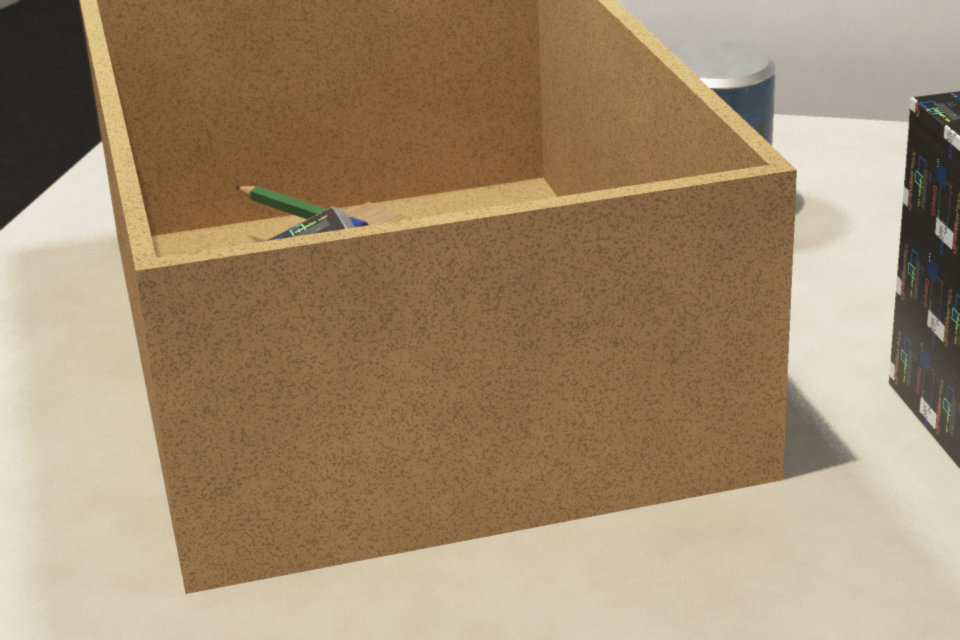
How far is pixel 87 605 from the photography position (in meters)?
0.825

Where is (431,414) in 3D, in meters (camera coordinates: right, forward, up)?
(-0.022, 0.819, -0.044)

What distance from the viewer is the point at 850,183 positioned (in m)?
1.197

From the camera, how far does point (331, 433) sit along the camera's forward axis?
2.656 ft

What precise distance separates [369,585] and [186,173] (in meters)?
0.414

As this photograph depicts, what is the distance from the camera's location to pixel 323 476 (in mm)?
819

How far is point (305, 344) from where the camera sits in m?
0.785

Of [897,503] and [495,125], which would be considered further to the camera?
[495,125]

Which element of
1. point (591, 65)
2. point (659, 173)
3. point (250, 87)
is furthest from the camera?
point (250, 87)

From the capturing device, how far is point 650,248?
2.650ft

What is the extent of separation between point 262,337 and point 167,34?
39.1 centimetres

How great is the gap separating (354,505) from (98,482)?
6.39 inches

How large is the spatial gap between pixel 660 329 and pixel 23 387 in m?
0.387

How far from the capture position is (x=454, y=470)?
2.743 feet

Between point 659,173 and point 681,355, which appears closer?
point 681,355

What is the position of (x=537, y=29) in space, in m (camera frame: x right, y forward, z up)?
(0.038, 1.169, 0.192)

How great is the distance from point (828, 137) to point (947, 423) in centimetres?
41.3

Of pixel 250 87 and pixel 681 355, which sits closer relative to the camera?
pixel 681 355

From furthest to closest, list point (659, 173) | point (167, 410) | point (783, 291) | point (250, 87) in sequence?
point (250, 87) > point (659, 173) > point (783, 291) > point (167, 410)

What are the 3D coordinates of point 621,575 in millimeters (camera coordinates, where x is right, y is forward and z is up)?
(66, 827, -119)

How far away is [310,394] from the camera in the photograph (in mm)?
797

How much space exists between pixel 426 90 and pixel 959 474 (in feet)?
1.492

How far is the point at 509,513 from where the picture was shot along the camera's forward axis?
2.808ft
